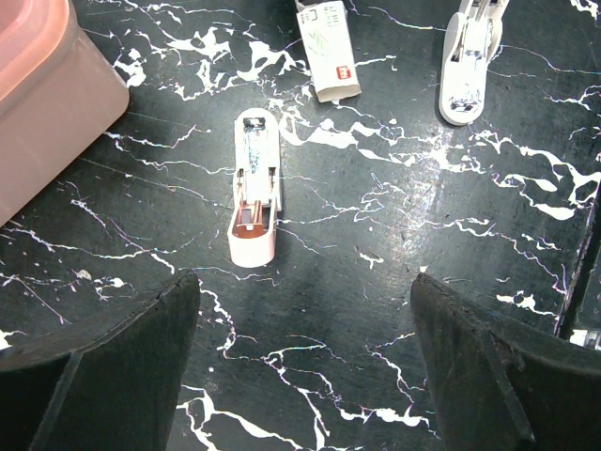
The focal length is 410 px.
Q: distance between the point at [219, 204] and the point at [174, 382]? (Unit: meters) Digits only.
0.155
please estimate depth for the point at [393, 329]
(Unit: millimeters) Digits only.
262
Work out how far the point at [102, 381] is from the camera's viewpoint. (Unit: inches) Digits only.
3.2
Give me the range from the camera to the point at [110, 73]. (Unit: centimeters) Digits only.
22.3
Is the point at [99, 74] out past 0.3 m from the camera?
No.
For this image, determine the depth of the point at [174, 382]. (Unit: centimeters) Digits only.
12.2
